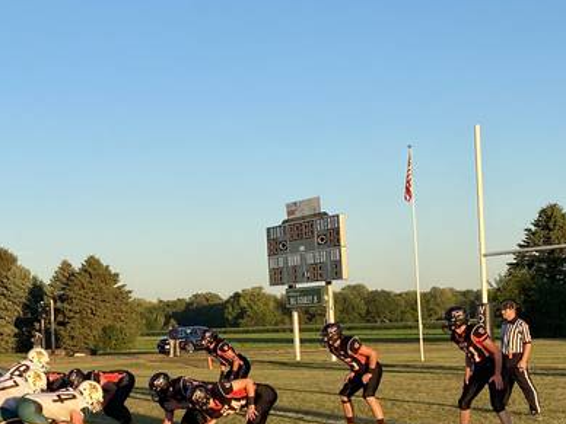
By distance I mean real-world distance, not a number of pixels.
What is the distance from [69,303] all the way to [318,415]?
5786cm

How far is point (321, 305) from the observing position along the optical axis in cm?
3206

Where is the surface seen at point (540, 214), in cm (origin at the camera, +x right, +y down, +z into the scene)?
(1948, 29, 7278)

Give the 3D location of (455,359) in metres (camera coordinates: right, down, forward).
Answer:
(6.31, 5.45, 34.59)

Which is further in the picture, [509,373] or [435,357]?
[435,357]

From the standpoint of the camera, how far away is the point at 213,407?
1099cm

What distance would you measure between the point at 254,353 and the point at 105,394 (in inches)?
1307

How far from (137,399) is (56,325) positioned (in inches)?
2172

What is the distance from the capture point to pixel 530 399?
15.4 metres

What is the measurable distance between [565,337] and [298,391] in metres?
49.4

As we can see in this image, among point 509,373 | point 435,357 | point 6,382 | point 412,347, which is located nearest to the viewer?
point 6,382

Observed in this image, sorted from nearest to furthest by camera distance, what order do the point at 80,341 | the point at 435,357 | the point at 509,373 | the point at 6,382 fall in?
the point at 6,382
the point at 509,373
the point at 435,357
the point at 80,341

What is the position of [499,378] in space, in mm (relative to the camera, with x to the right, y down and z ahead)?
(2810, 2183, 12326)

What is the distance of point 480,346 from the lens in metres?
12.4

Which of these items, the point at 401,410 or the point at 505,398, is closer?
the point at 505,398

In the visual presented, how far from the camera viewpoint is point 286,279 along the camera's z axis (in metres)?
33.5

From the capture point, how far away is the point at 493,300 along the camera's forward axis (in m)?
73.2

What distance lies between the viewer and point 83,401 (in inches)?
416

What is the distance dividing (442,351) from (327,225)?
12990 mm

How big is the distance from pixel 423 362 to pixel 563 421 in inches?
725

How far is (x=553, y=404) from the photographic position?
56.1 feet

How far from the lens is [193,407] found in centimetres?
1155

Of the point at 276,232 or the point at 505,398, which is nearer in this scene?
the point at 505,398
